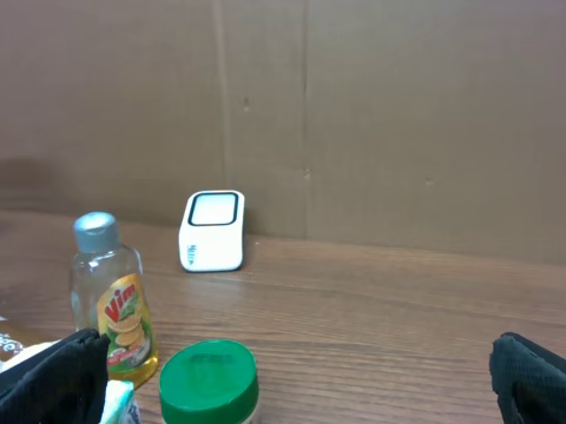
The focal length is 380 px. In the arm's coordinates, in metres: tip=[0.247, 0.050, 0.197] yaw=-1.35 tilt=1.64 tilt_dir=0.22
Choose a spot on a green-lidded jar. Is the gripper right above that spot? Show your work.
Green-lidded jar: at (209, 375)
Where the gripper would land: below the image
Error right in the image ≈ -0.068 m
Error up in the image ≈ 0.125 m
Image right, in the arm's axes = (cos(yaw), sin(yaw)) = (cos(-1.35), sin(-1.35)) = (0.219, -0.976)
Image up, in the arm's axes = (-sin(yaw), cos(yaw)) = (0.976, 0.219)
Move = error right · image right + error up · image up = -0.068 · (0.219, -0.976) + 0.125 · (0.976, 0.219) = (0.107, 0.094) m
New position = tip + move = (0.247, 0.050) + (0.107, 0.094) = (0.354, 0.144) m
Length of the move = √(0.107² + 0.094²) = 0.142 m
Lined up (within 0.02 m)? 0.142 ≥ 0.02, so no
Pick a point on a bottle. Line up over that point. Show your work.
Bottle: at (109, 305)
Where the gripper would land: below the image
Error right in the image ≈ -0.167 m
Error up in the image ≈ 0.190 m
Image right, in the arm's axes = (cos(yaw), sin(yaw)) = (cos(-1.35), sin(-1.35)) = (0.219, -0.976)
Image up, in the arm's axes = (-sin(yaw), cos(yaw)) = (0.976, 0.219)
Move = error right · image right + error up · image up = -0.167 · (0.219, -0.976) + 0.190 · (0.976, 0.219) = (0.149, 0.205) m
New position = tip + move = (0.247, 0.050) + (0.149, 0.205) = (0.396, 0.255) m
Length of the move = √(0.149² + 0.205²) = 0.253 m
Already lined up (within 0.02 m)? 0.253 ≥ 0.02, so no
